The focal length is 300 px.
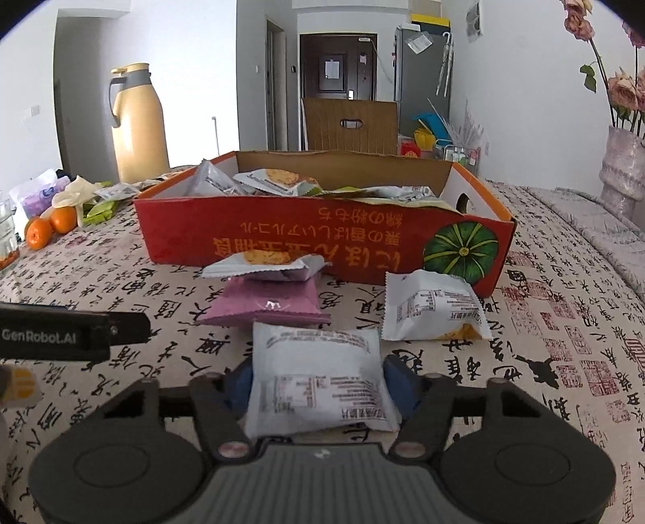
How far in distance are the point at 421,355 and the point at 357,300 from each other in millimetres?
66

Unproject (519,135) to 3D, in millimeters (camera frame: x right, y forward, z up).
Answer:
(968, 1104, 769)

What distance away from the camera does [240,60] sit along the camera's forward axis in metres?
2.110

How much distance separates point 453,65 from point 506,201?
8.880 ft

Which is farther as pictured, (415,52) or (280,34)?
(280,34)

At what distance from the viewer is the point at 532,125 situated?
95.9 cm

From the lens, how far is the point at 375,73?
141.62 inches

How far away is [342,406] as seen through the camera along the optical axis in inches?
4.55

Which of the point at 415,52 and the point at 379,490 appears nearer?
the point at 379,490

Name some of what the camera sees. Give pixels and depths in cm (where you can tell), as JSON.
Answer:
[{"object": "pink packet", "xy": [266, 302], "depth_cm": 16.9}, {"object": "red cardboard box", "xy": [282, 230], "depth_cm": 21.9}, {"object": "white cracker packet", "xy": [266, 262]}]

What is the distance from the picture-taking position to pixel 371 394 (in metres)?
0.122

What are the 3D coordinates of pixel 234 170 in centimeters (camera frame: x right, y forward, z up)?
(-13.3, 41.1, 18.1)

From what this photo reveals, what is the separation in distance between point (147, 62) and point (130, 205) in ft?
9.924

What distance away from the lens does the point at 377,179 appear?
39.3 centimetres

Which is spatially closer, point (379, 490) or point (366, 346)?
point (379, 490)

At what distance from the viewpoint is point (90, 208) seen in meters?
0.419

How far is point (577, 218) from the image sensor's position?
39.6 centimetres

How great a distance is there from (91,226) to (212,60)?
104.96 inches
